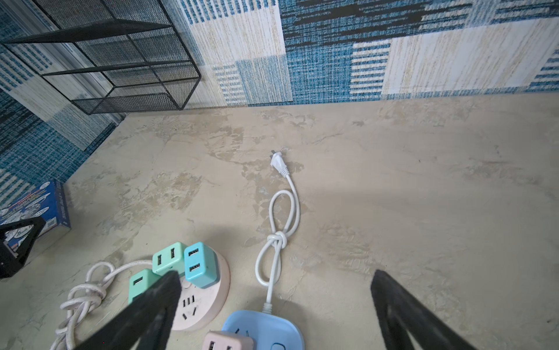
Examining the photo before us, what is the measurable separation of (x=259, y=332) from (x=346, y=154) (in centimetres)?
29.4

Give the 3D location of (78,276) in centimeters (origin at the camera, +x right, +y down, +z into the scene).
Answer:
(-35.4, 17.5, 35.2)

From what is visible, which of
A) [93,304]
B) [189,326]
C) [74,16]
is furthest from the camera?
[74,16]

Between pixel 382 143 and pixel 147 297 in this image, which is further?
pixel 382 143

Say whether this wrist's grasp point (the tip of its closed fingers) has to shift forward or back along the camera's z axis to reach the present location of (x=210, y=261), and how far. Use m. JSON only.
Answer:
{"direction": "forward", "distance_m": 0.158}

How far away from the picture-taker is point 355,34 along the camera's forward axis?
1.266 ft

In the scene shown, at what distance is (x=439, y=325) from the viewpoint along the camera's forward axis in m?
0.064

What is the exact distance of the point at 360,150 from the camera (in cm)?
37.1

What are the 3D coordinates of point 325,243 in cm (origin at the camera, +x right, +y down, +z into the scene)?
(7.1, 9.7, 28.9)

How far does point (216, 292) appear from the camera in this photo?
10.06 inches

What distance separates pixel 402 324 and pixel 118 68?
62.9 centimetres

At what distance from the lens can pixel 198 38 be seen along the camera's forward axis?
1.514ft

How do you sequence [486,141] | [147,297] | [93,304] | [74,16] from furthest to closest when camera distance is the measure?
[74,16], [486,141], [93,304], [147,297]

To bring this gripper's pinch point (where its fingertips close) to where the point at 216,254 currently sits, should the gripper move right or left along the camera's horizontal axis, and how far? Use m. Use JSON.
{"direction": "left", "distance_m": 0.086}

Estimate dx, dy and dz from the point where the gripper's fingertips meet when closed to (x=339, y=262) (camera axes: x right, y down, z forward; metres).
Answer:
(0.087, 0.065, 0.176)

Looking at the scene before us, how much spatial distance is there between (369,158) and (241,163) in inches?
9.91

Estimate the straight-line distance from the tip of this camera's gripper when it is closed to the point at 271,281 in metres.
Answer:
0.190

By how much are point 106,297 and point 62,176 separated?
0.481 metres

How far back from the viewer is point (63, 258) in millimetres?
383

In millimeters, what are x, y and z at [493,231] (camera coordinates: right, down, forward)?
(280, 71, 254)

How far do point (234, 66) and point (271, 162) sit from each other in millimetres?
262

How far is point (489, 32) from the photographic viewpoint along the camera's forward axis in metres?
0.338

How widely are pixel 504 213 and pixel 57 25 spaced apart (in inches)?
37.64

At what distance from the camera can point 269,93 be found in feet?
1.715

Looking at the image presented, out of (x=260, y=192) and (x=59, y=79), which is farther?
(x=59, y=79)

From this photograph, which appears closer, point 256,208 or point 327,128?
point 256,208

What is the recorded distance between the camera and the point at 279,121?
471mm
